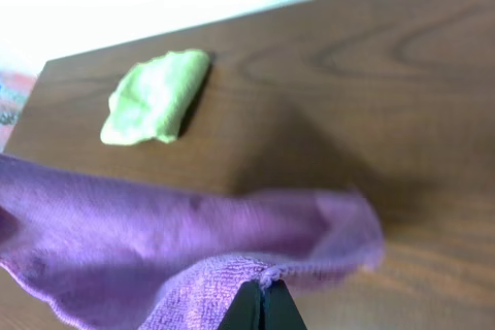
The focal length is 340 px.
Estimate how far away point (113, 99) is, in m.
0.505
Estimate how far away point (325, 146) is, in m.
0.360
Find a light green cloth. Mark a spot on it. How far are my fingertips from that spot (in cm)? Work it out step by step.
Where the fingertips would meet: pixel (259, 307), depth: about 9.5 cm
Light green cloth: pixel (152, 97), depth: about 47.8 cm
Ahead = object depth - fingertip depth = 47.8 - 9.5 = 38.3 cm
Right of the fingertips: about -15.4 cm
Down from the fingertips: about -15.9 cm
Total distance = sqrt(ahead^2 + right^2 + down^2) = sqrt(38.3^2 + (-15.4)^2 + (-15.9)^2) = 44.2 cm
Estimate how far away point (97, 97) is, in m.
0.621
